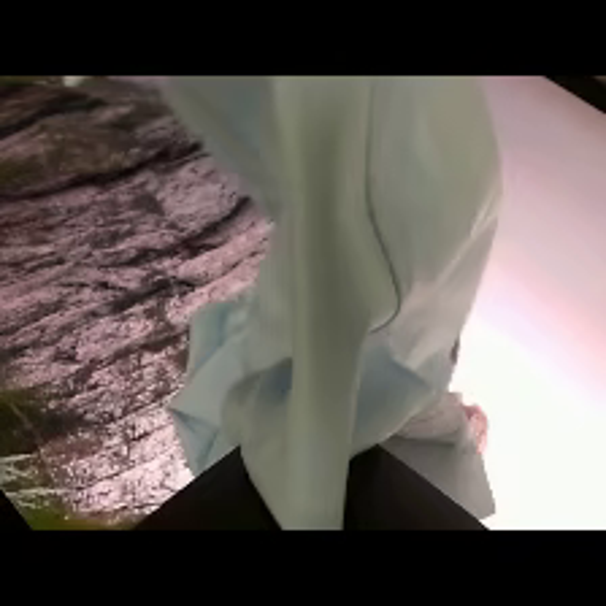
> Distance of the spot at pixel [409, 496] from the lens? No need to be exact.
The depth is 5 in.
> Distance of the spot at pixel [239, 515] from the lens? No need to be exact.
The depth is 4 in.
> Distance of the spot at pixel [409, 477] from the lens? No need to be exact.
The depth is 5 in.
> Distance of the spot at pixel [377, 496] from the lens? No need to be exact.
The depth is 5 in.
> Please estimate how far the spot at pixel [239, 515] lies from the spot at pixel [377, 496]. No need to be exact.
I'd say 1 in.
